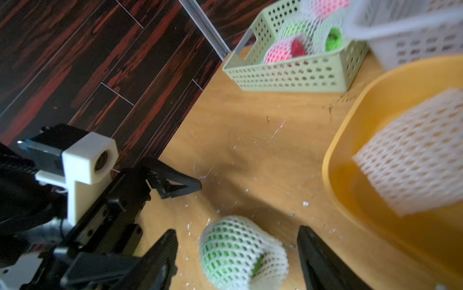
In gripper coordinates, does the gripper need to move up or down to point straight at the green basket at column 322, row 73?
up
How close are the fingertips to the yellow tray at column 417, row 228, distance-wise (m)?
about 0.178 m
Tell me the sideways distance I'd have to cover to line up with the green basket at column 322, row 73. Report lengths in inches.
5.3 in right
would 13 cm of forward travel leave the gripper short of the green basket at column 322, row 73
yes
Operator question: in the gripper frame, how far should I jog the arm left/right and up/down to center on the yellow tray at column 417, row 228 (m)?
0.168 m right / 0.045 m down
